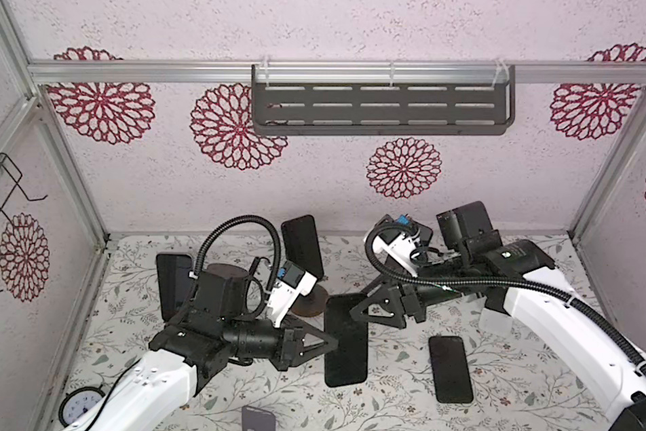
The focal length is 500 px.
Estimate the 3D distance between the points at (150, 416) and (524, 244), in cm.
47.6
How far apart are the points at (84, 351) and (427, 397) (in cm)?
69.3
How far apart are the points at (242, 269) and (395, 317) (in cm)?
22.1
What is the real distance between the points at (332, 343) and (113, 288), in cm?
61.6
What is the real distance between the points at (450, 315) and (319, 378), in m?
0.321
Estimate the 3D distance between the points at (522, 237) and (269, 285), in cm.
79.0
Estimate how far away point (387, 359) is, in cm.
102.2
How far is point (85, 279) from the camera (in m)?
1.223
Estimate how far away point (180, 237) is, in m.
1.243
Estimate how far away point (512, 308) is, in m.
0.594
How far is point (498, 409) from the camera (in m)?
0.951
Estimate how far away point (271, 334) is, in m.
0.706
